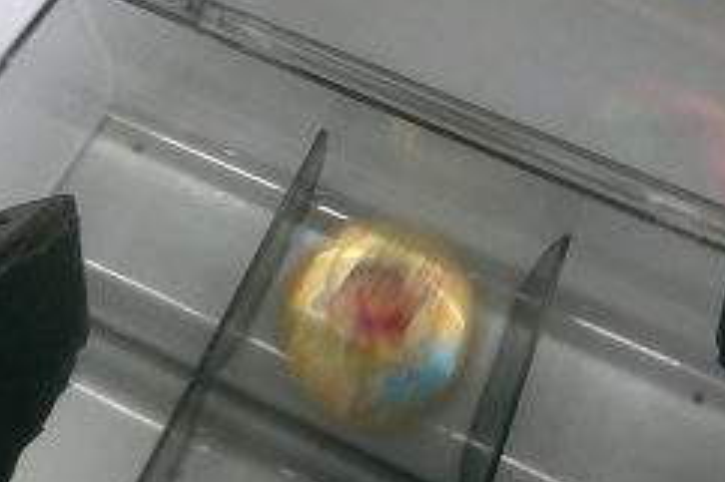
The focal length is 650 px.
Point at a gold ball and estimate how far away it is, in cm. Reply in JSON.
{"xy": [375, 315], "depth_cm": 15.1}
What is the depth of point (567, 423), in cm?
14.8
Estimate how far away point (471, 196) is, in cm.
15.0
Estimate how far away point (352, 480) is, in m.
0.140
